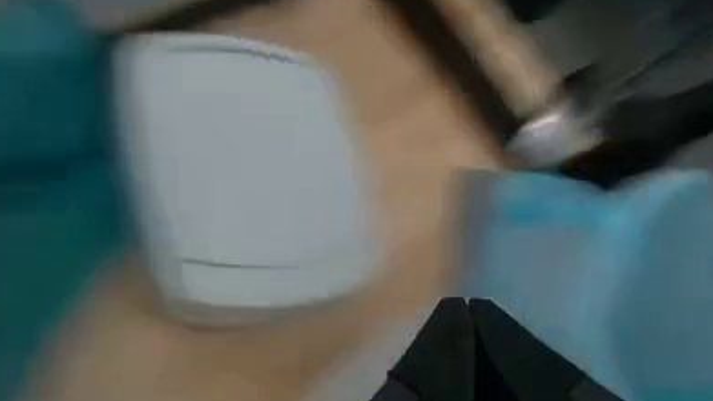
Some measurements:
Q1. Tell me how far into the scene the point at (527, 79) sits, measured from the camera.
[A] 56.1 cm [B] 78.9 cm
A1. [B]

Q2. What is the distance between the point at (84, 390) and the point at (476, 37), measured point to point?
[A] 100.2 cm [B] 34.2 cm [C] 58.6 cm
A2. [C]

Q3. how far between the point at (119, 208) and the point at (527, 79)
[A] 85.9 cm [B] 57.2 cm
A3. [B]

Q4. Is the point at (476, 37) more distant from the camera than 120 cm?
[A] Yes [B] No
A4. [B]

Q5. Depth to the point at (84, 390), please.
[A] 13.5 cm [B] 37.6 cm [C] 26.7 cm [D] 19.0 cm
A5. [B]

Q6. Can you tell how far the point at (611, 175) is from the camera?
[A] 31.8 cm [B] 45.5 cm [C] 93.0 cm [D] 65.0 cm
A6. [D]

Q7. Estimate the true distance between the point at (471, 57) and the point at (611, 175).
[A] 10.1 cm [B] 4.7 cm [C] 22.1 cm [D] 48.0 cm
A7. [C]

